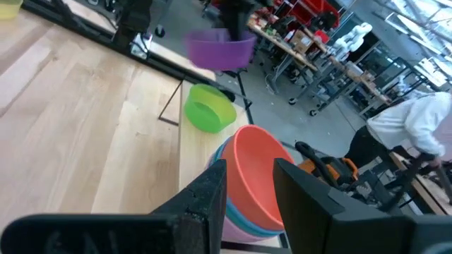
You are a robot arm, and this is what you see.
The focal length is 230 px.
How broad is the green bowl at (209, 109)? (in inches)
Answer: 4 in
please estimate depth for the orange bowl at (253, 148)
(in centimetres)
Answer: 34 cm
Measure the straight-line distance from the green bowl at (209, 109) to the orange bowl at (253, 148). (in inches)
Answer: 8 in
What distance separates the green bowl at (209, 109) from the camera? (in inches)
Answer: 20 in
